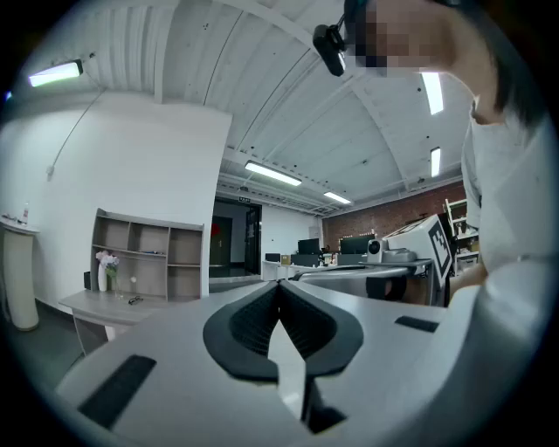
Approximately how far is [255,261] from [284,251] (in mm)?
1102

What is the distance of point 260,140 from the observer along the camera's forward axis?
80.37 inches

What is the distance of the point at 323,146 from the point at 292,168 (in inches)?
35.64

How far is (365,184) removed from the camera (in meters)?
3.50

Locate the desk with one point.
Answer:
[97,303]

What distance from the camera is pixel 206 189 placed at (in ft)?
3.78

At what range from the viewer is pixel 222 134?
1350mm

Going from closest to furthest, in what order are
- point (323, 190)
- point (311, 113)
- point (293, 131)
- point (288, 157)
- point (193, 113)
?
point (193, 113) < point (311, 113) < point (293, 131) < point (288, 157) < point (323, 190)

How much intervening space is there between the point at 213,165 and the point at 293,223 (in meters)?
4.14

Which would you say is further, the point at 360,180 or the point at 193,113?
the point at 360,180

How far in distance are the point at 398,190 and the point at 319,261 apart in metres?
3.90

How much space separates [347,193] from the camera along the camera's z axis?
4.12 m

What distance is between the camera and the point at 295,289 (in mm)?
90

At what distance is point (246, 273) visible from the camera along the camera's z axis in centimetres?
413.8

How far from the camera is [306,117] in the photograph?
1.56 m

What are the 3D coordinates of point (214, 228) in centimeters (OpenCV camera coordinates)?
(-215.7, 23.5, 415.0)

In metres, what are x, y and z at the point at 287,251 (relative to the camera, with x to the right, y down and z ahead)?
(0.333, 1.101, 4.778)

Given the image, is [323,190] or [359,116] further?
[323,190]
